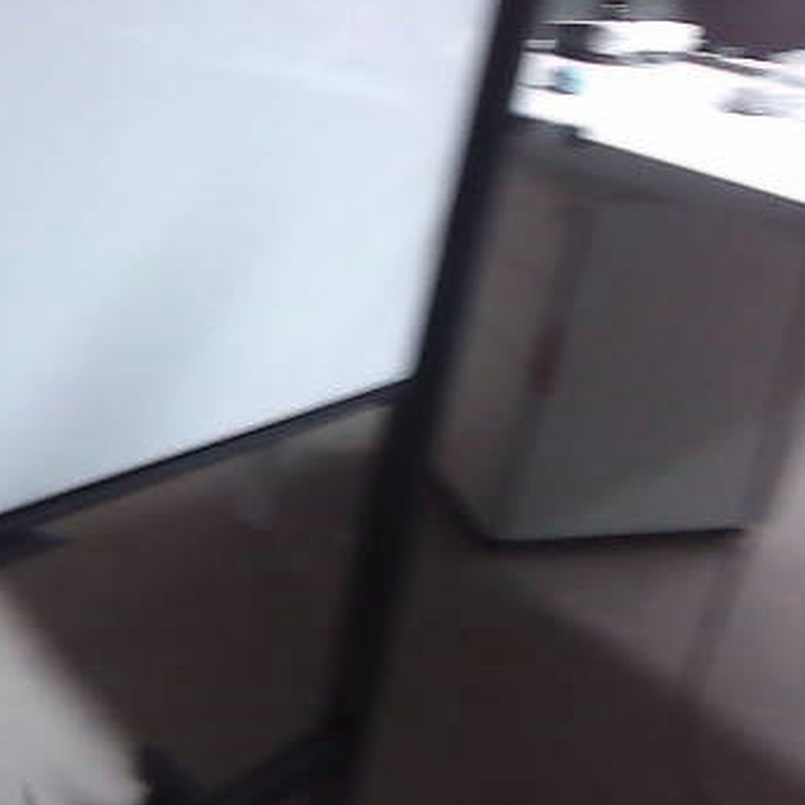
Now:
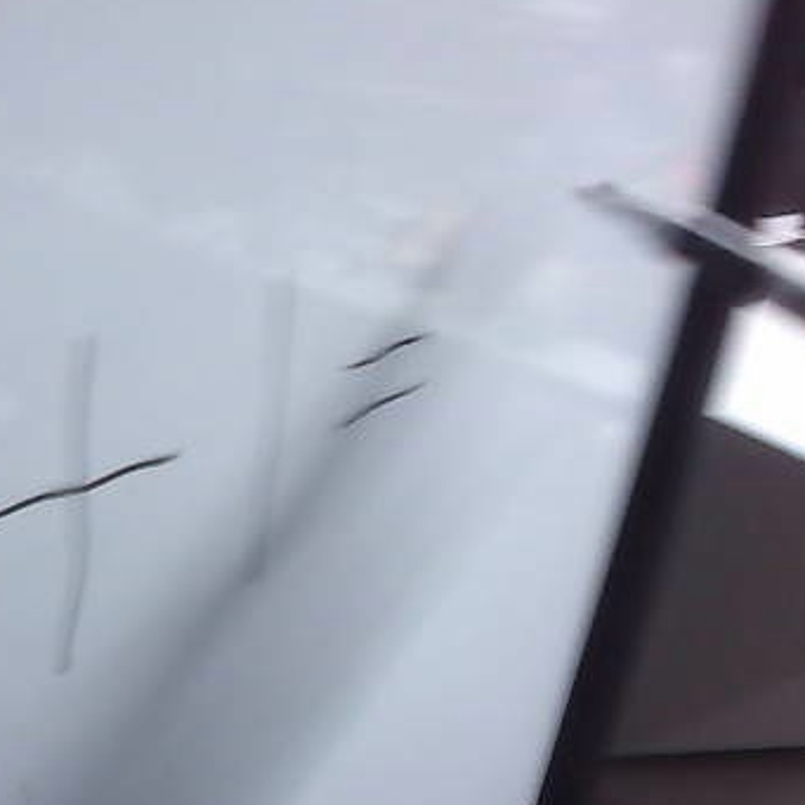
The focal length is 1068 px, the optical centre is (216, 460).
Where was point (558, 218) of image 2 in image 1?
out of view
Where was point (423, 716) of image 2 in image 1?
[315, 219]
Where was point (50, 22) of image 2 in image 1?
out of view
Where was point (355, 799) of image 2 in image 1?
[260, 279]
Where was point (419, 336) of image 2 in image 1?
out of view
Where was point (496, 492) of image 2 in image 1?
[364, 2]
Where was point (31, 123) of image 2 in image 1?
out of view
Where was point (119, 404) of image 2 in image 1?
out of view
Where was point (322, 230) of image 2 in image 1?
out of view
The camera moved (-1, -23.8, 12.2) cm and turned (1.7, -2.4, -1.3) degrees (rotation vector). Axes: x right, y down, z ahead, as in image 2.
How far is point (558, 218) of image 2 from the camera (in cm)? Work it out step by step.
In image 1: out of view, so can't triangulate
Depth ≈ 39.6 cm
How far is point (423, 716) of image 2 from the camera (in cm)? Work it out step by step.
In image 1: (315, 219)
Lens distortion: small
Corrected for the turn = (315, 219) rotated by (-1.7, 2.4, 1.3) degrees = (365, 254)
Shift in y = 254 − 716 = -462 px
Pixels from centre = 254 − 460 = -206 px
Depth = (focal length × move down − pixels from centre × move ahead) ÷ shift = (1068 × (-23.8) − (-206) × 12.2) ÷ (-462) = (-25418.4 − (-2513.2)) ÷ (-462) = -22905.2 ÷ (-462) = 49.6 cm
